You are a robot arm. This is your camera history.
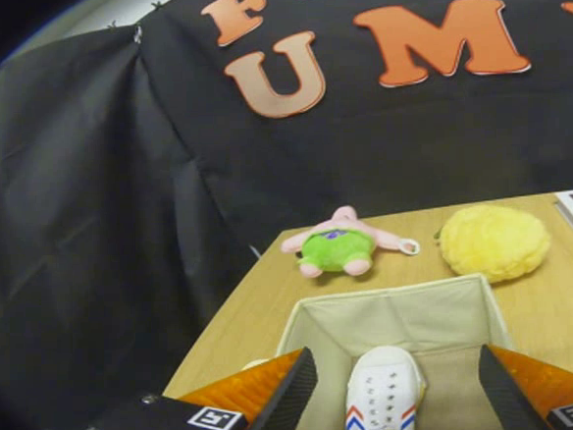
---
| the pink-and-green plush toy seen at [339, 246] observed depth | 53.6 cm |
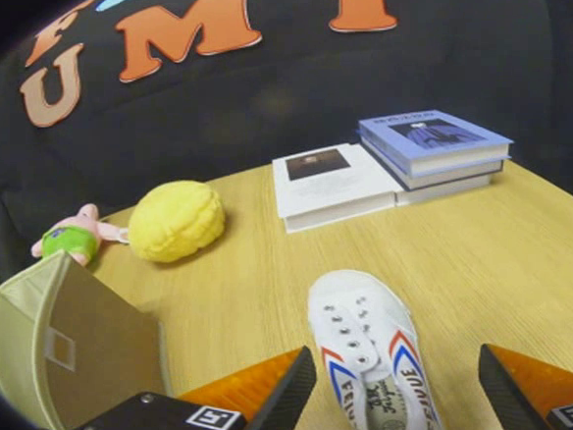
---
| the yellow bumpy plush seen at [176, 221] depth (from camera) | 42.0 cm |
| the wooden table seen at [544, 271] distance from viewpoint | 24.5 cm |
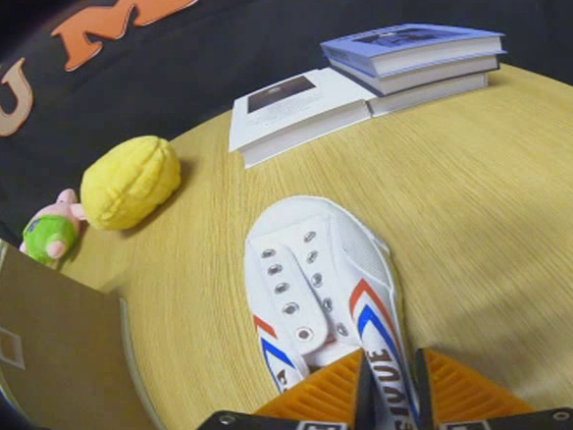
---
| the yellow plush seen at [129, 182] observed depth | 36.1 cm |
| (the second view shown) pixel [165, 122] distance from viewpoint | 72.0 cm |
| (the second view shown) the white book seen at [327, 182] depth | 49.3 cm |
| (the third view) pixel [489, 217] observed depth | 17.9 cm |
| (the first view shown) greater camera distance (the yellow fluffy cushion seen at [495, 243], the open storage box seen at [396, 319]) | The yellow fluffy cushion |
